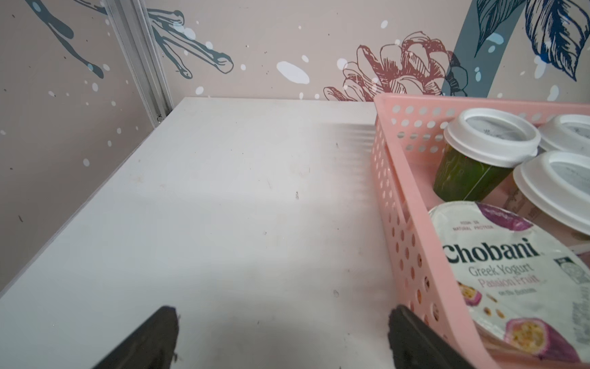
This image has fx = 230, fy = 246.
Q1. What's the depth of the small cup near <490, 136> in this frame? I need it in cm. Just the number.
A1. 20.9

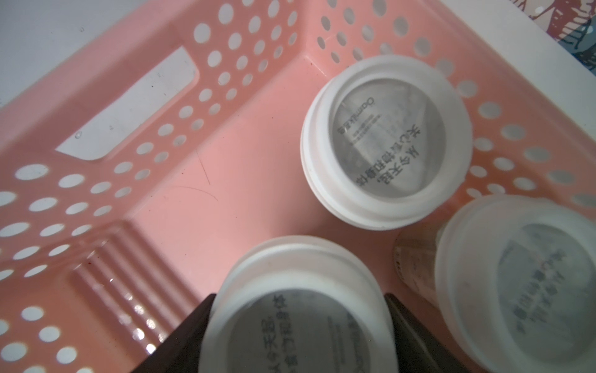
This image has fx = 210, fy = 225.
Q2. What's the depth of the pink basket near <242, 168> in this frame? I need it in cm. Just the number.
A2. 15.5

